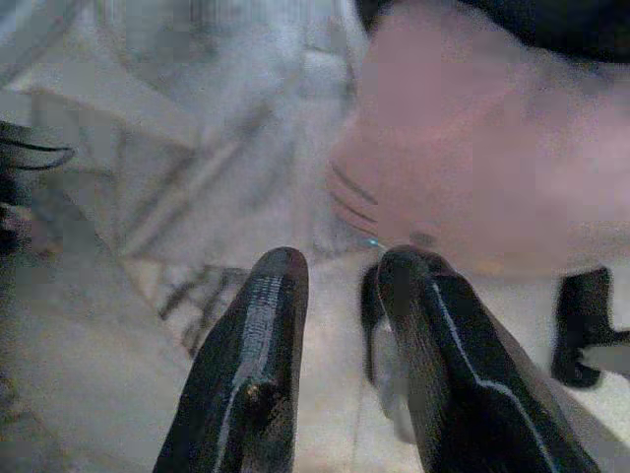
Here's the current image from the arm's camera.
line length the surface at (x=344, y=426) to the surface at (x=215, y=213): 0.398 meters
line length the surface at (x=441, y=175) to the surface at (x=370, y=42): 0.131 meters
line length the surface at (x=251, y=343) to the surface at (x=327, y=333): 0.591 meters
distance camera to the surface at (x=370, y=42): 0.338 meters
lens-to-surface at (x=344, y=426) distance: 0.637 meters
